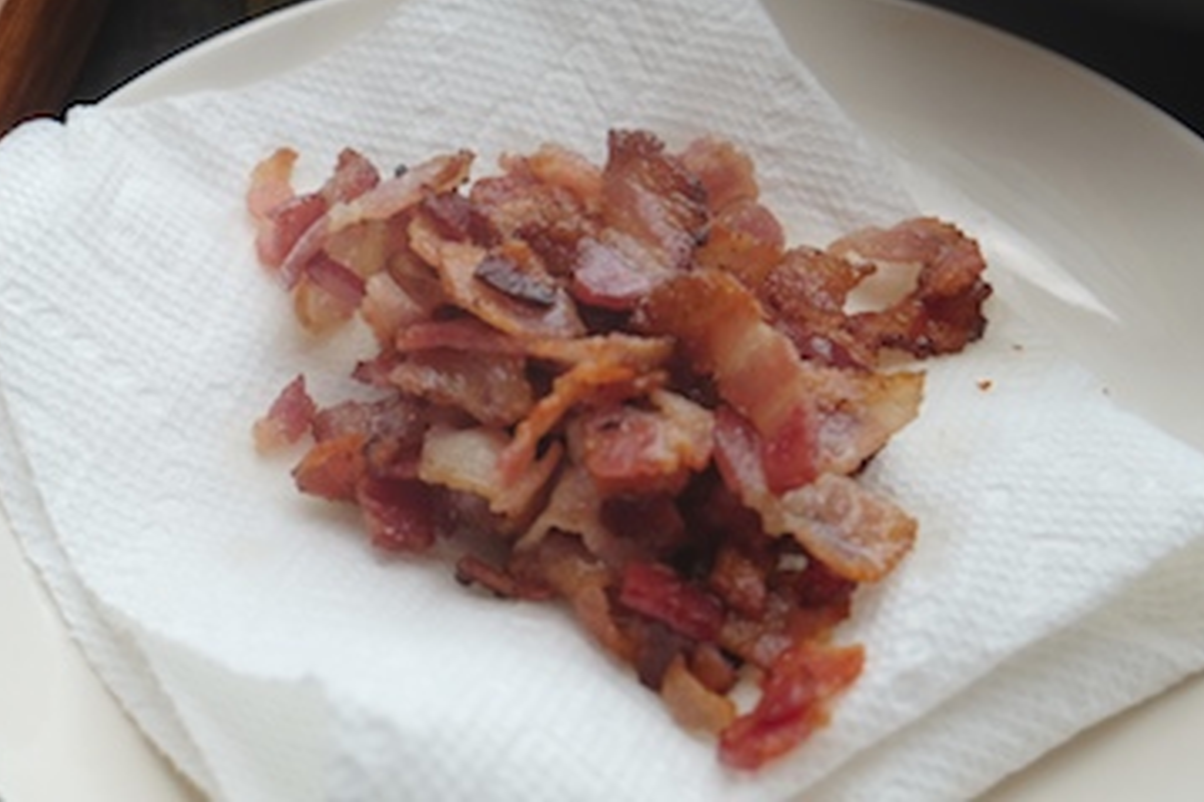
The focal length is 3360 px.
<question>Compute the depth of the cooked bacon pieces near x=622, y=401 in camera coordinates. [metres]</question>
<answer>0.499 m</answer>
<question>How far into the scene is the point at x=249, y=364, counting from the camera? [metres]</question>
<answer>0.532 m</answer>
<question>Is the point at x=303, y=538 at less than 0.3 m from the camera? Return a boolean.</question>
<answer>false</answer>
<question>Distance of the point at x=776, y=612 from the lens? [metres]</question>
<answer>0.490 m</answer>
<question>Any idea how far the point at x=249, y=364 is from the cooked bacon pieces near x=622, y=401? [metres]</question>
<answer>0.067 m</answer>
